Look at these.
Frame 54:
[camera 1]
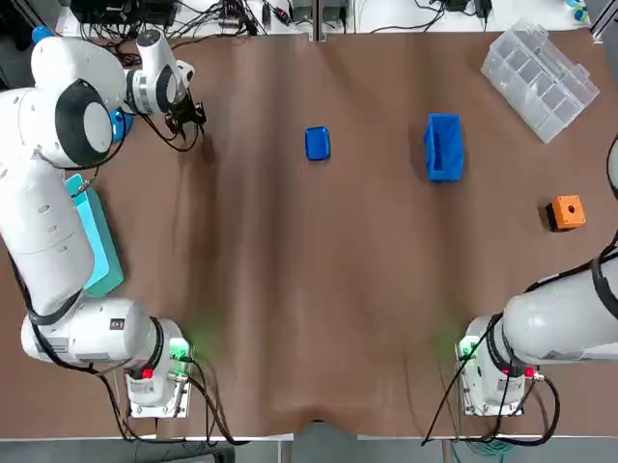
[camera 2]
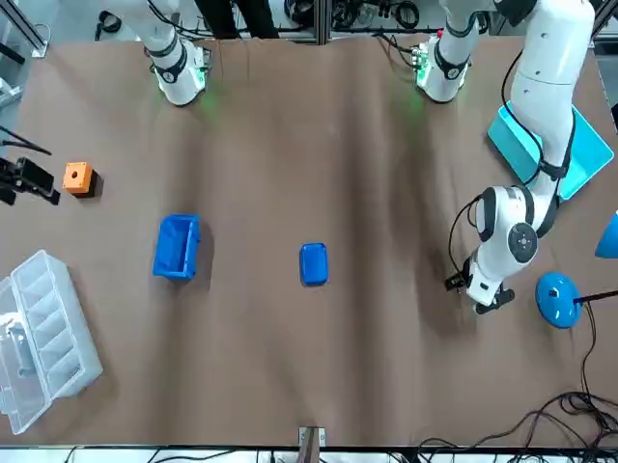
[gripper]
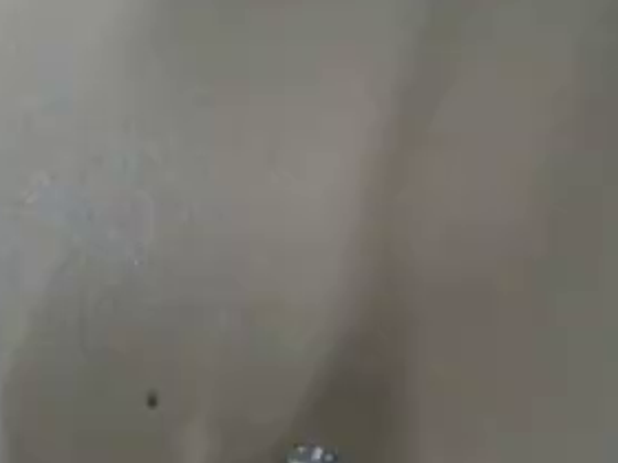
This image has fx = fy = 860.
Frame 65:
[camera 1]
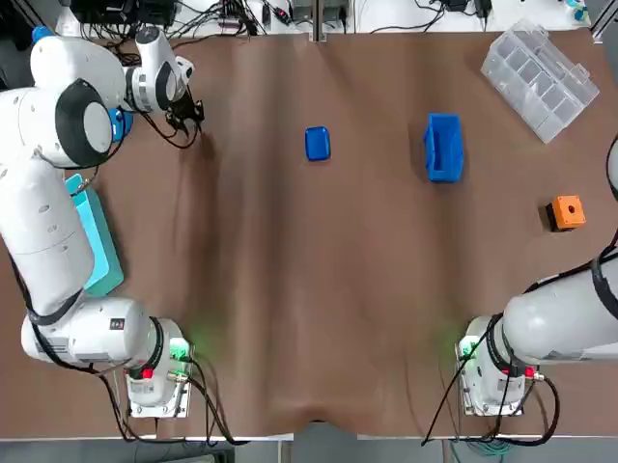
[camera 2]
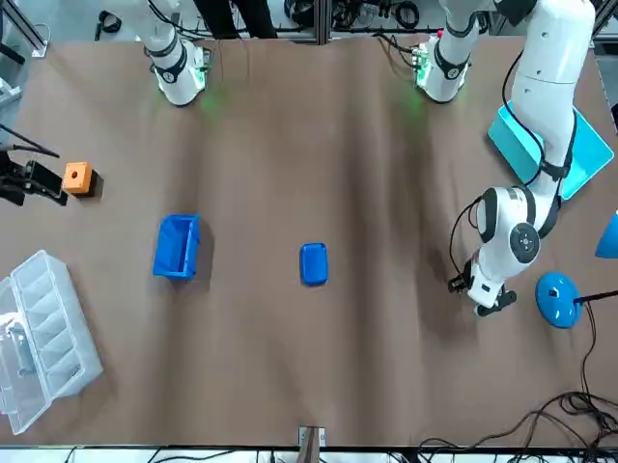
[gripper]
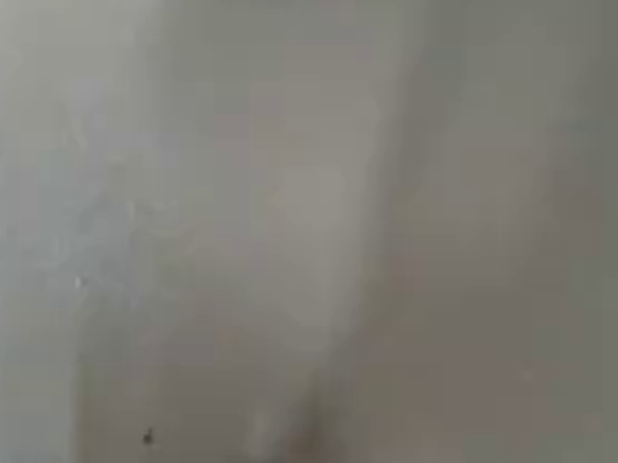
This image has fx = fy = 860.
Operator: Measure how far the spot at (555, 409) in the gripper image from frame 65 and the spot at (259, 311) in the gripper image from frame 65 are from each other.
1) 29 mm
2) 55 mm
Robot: 2
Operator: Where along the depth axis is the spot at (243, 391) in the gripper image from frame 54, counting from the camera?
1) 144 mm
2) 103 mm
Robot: 1
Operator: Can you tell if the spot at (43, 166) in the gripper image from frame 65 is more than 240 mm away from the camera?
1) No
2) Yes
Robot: 1
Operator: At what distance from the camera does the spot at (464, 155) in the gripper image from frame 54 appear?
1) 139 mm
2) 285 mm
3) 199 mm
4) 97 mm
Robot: 1
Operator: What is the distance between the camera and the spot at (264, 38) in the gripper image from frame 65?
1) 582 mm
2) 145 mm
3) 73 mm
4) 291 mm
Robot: 2
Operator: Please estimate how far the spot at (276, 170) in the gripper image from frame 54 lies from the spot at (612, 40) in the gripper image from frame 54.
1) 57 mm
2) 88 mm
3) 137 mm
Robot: 1
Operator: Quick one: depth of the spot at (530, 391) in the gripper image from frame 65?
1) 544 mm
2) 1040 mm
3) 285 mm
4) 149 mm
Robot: 4
